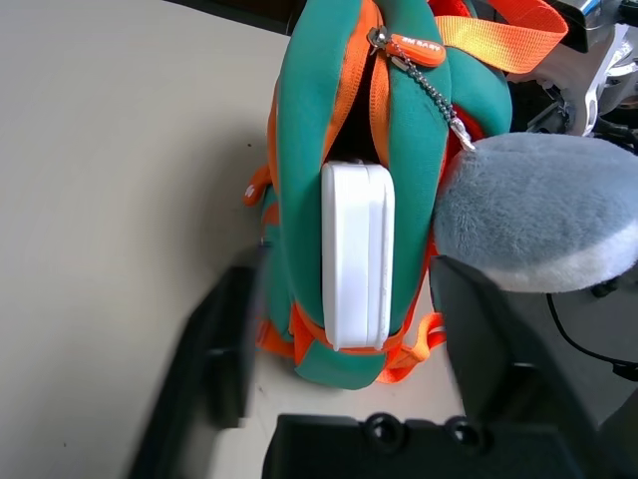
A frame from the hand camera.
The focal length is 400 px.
How far is the white pencil case at column 358, row 258 to the teal backpack at column 298, row 199? Give it in cm.
3.7 cm.

The teal backpack at column 298, row 199 is how far from the camera? Give it in cm.
17.5 cm.

Distance, the point at column 344, row 36 to the point at column 424, row 465? Give it in cm.
15.5 cm.

